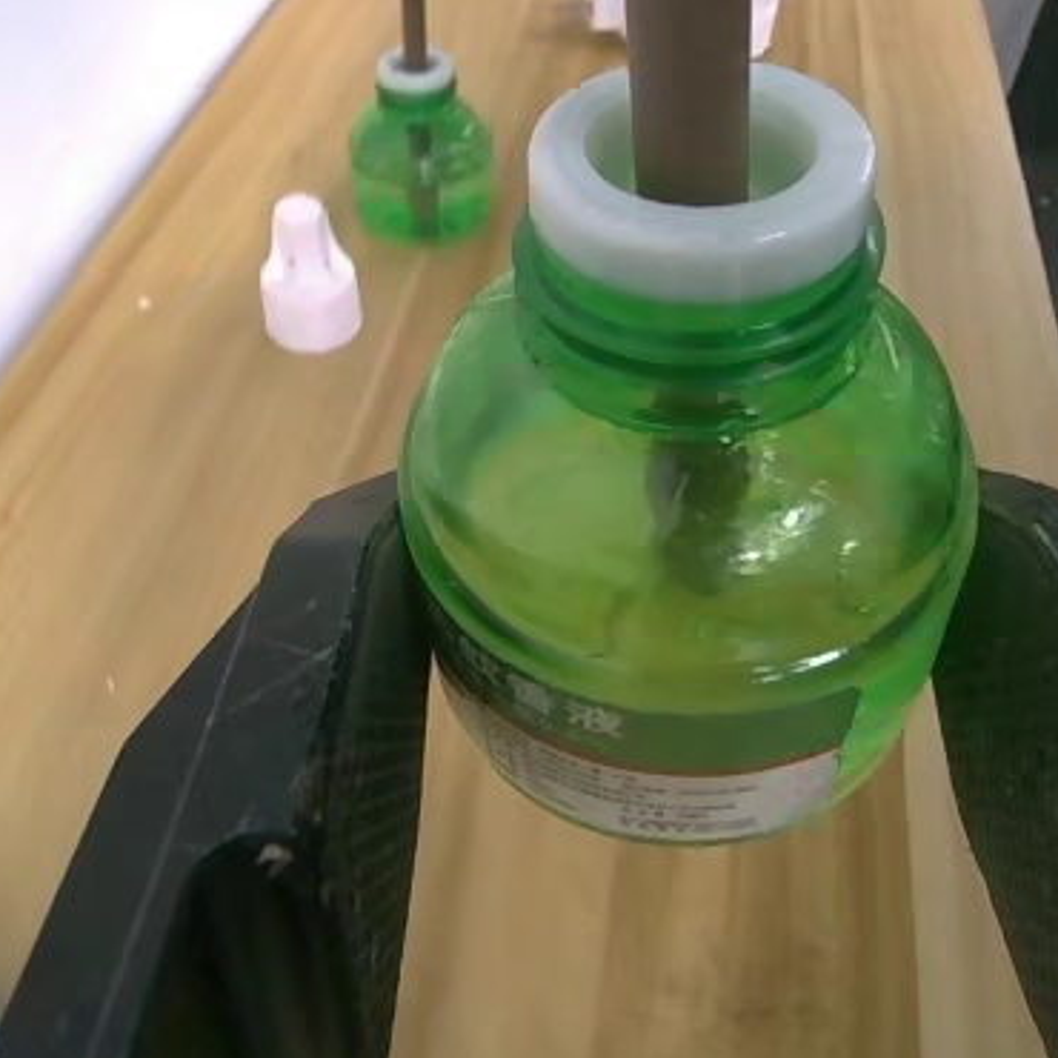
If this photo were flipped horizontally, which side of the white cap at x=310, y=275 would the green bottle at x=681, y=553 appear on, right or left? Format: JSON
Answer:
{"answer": "left"}
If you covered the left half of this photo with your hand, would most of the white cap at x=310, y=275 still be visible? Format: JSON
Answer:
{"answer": "no"}
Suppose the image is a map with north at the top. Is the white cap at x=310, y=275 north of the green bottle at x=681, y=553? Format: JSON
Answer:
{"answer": "yes"}
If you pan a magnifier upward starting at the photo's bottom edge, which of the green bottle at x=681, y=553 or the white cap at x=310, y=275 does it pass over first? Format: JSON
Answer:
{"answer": "the green bottle"}
